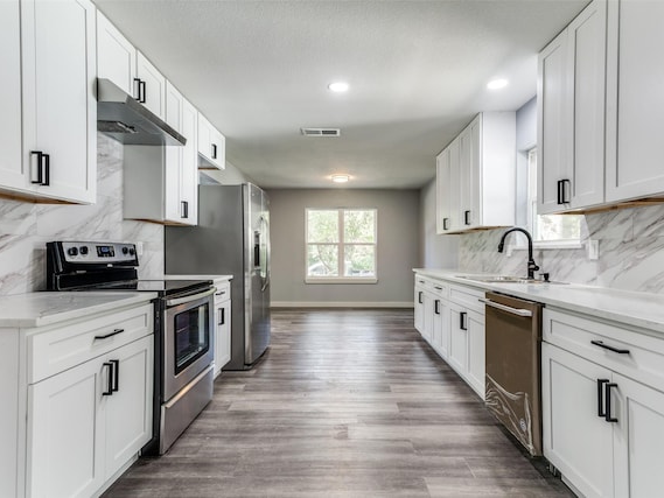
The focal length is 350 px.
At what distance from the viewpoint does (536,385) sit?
1.74 m

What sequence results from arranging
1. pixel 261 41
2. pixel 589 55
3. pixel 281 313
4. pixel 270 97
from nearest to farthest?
pixel 589 55 → pixel 261 41 → pixel 270 97 → pixel 281 313

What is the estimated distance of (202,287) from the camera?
101 inches

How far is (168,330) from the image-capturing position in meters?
2.06

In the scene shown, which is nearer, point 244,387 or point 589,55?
point 589,55

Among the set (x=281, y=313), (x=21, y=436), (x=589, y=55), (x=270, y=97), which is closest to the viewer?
(x=21, y=436)

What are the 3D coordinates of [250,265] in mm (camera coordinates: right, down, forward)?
(-807, 163, 3543)

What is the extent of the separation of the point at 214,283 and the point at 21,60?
6.24 feet

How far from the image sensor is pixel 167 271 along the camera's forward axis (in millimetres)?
3443

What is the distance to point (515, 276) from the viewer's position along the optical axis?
3143 mm

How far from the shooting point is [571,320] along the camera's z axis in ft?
4.96

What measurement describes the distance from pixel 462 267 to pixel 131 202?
3.78 meters

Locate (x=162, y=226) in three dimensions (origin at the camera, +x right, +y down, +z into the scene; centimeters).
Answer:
(-158, -21, 337)

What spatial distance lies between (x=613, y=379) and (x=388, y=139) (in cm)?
336

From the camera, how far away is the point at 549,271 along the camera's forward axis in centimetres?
269

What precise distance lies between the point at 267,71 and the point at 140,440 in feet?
8.07

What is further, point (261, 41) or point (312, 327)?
point (312, 327)

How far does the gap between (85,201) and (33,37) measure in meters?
0.73

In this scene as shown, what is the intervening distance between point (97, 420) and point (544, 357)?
2080 mm

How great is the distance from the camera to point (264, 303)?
4.06 m

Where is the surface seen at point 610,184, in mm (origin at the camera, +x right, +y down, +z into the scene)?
(1373, -316, 1671)

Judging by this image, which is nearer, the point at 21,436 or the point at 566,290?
the point at 21,436

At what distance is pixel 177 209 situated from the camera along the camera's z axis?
2990mm
